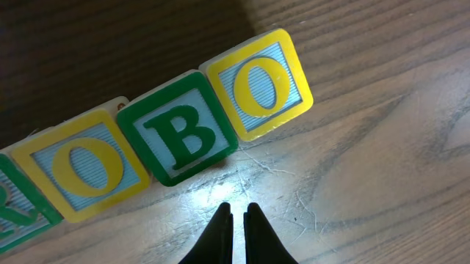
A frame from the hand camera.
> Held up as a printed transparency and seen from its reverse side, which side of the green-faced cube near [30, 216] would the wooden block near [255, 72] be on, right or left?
Left
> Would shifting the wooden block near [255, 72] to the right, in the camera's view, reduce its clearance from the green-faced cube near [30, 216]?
No
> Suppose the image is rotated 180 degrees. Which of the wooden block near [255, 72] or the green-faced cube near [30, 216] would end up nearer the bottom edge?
The wooden block
